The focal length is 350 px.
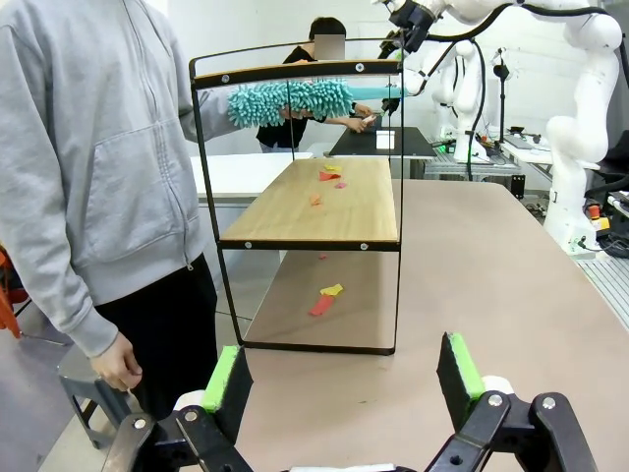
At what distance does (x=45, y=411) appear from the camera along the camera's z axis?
3.922 feet

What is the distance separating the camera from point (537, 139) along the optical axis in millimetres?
2341

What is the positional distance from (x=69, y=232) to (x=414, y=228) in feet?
2.21

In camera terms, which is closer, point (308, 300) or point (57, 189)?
point (57, 189)

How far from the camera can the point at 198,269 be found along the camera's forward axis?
71.8 cm

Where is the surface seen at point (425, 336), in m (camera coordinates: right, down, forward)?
(0.139, 0.112, 0.457)

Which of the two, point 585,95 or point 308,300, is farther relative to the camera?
point 585,95

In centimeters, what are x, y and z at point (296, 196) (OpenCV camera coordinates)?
(-3.7, -8.3, 50.2)

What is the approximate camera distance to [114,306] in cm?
54.1

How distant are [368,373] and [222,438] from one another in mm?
343

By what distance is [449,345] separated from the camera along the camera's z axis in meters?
0.13

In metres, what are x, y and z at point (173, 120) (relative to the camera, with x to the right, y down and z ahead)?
(-0.262, -0.236, 0.560)

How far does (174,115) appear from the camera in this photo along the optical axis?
0.56m

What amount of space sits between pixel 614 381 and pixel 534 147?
7.227ft

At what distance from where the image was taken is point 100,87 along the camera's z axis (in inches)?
16.14

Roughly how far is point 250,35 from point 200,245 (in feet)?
9.20

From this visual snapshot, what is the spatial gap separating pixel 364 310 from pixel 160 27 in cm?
62.2

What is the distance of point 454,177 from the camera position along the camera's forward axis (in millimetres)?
2012

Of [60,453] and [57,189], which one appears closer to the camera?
[57,189]

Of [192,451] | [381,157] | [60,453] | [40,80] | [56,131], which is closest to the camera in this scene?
[192,451]

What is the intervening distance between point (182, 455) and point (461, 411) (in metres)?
0.09

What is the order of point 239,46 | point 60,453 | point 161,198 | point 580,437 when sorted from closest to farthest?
point 580,437, point 161,198, point 60,453, point 239,46

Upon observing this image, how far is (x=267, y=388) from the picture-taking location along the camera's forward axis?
1.293 feet
